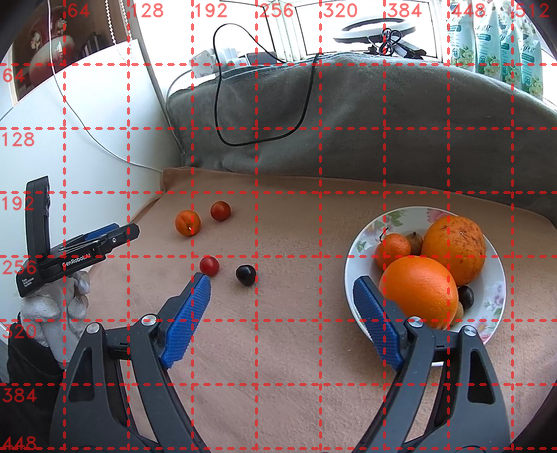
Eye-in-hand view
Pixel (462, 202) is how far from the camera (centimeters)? 22.0
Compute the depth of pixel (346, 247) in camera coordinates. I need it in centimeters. 23.9
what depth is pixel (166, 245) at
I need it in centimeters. 31.3
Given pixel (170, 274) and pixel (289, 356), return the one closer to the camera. pixel (289, 356)
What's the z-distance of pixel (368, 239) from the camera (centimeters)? 20.9
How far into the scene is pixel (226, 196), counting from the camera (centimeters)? 37.4
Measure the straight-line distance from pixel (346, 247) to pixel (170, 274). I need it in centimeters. 23.7
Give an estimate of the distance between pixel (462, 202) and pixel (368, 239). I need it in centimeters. 17.2
